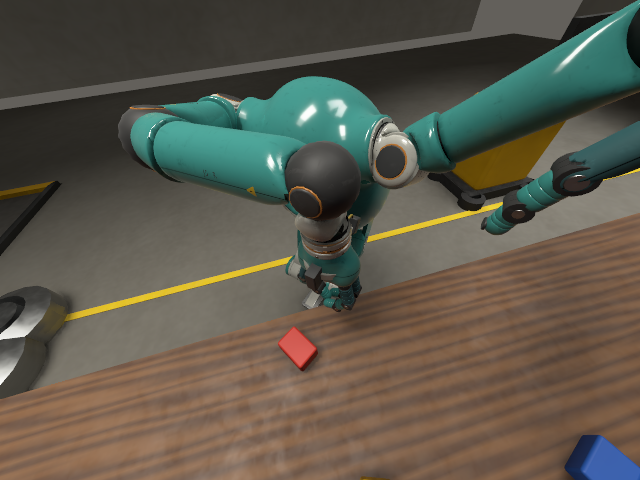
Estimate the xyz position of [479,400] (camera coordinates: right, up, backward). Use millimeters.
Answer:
(245, -247, -347)

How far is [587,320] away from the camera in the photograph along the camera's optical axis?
412 millimetres

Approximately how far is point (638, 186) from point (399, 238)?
6.899ft

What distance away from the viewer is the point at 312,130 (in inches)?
18.39

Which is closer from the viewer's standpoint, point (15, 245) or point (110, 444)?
point (110, 444)

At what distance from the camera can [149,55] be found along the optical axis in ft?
17.626

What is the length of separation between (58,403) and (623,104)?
211.88 inches

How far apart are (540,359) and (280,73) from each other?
20.417ft

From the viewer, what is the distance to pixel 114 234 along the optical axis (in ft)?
6.263

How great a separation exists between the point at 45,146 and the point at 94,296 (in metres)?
3.433

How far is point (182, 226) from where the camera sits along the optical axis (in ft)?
6.293

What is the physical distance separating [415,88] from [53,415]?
16.081 feet

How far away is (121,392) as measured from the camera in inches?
15.20

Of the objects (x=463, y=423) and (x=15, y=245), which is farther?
(x=15, y=245)

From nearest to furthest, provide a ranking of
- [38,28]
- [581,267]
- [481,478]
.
[481,478] < [581,267] < [38,28]

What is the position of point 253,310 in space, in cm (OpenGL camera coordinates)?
(-40.6, -43.0, -137.5)

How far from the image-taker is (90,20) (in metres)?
4.770

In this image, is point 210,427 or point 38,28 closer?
point 210,427

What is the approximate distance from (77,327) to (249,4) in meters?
7.112

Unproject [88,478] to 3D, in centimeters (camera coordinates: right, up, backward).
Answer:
(-32.8, -33.7, -31.9)

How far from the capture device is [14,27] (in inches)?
180.26

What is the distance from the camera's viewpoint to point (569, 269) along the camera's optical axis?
1.579ft

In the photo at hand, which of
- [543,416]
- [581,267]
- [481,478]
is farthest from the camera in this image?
[581,267]
